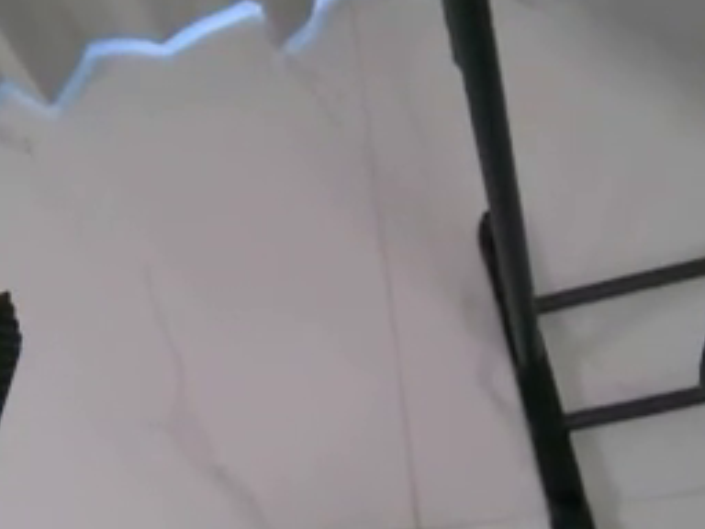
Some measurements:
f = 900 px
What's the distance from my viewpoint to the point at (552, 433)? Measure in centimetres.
88.6 centimetres
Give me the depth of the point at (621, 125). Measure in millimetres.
1119 millimetres
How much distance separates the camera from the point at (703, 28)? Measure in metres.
1.175 metres
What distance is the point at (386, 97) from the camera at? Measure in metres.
1.237 metres
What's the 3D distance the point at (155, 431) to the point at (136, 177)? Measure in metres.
0.403 metres
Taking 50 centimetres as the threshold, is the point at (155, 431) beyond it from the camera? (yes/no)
yes
